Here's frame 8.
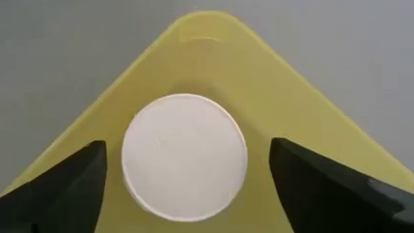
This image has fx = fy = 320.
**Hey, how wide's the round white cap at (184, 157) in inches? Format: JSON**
{"value_in": 1.8}

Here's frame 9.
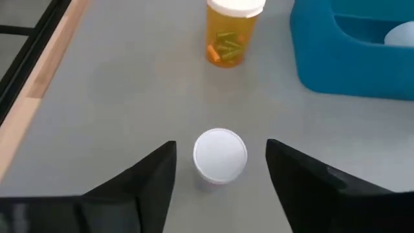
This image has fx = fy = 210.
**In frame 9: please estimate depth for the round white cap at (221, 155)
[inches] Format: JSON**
{"value_in": 3.8}

